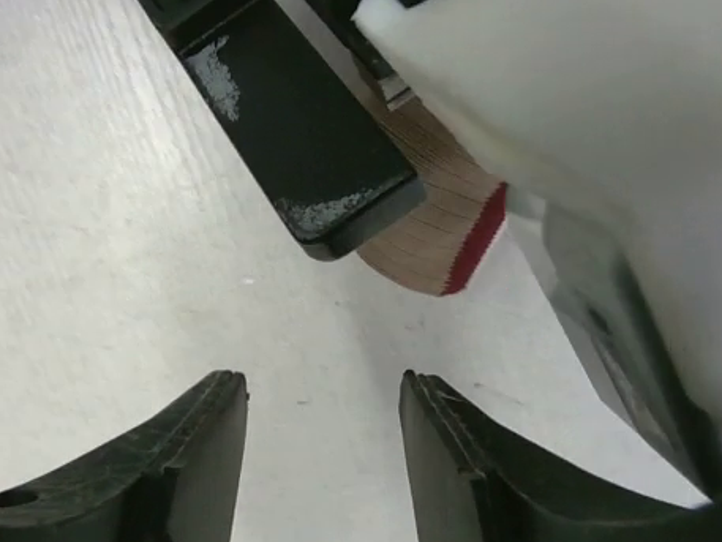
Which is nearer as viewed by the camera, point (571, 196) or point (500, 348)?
point (571, 196)

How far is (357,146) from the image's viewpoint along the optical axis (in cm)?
9.8

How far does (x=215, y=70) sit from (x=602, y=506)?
0.091 metres

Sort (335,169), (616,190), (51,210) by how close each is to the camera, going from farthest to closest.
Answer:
(51,210), (335,169), (616,190)

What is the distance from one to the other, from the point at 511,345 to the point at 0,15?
0.216 meters

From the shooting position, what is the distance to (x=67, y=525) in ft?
0.198

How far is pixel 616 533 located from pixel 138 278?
0.674 ft

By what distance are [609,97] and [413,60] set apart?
0.024 meters

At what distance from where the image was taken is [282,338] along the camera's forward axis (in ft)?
0.773

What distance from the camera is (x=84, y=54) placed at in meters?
0.212

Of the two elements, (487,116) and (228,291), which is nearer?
(487,116)

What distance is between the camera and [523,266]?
0.230 metres

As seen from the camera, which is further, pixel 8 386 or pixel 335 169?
pixel 8 386

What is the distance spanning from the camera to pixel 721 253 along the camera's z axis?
5.6 centimetres

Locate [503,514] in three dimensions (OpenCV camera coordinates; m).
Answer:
(0.020, 0.034, 0.086)

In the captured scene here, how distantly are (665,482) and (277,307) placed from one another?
16.9 cm

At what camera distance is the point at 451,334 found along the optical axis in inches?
9.26

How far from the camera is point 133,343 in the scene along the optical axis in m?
0.236

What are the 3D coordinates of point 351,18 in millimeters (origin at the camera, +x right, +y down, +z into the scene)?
(-1, -33, 84)

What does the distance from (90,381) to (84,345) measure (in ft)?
0.050

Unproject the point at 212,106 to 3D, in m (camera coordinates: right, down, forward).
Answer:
(-0.026, -0.028, 0.107)

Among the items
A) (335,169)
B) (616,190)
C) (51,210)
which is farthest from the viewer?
(51,210)

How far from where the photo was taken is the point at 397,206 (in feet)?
0.323
